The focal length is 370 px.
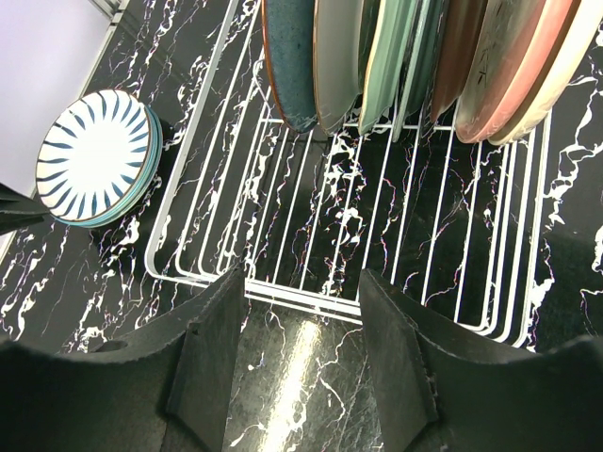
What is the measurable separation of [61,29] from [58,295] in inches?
18.83

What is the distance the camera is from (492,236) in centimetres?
34.7

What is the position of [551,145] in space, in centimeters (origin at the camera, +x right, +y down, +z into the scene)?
(23.8, -8.2, 35.2)

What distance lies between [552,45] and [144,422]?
27.1cm

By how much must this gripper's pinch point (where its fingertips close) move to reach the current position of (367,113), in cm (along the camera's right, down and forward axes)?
(5.4, -11.6, 15.6)

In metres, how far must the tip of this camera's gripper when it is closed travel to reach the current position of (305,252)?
0.259

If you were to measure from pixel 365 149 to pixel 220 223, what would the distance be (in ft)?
0.641

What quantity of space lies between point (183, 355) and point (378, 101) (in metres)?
0.273

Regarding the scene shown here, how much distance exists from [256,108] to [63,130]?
30.3 centimetres

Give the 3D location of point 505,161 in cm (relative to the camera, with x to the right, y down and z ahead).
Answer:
(19.8, -6.8, 36.2)

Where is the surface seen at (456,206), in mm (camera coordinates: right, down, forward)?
(151, -23, 367)

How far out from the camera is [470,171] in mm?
372

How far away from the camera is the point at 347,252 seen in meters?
0.392

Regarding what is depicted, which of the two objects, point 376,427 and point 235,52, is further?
point 235,52

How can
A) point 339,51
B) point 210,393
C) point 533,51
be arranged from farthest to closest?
point 339,51, point 533,51, point 210,393

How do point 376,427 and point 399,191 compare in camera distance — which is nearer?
point 376,427

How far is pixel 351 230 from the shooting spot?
0.397m

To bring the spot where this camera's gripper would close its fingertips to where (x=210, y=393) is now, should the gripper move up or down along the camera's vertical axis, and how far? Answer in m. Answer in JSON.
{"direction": "down", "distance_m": 0.024}

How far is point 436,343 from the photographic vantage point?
0.075 m

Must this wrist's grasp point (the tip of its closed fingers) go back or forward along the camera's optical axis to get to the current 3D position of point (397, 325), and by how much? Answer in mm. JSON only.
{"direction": "back", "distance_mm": 59}

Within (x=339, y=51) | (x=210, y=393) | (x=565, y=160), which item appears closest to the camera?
(x=210, y=393)

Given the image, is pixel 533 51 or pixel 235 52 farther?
pixel 235 52

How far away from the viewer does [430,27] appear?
228mm

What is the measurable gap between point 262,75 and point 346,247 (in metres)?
0.274

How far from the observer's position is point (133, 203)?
49.1 centimetres

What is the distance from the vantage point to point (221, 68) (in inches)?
21.06

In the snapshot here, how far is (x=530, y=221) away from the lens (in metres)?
0.340
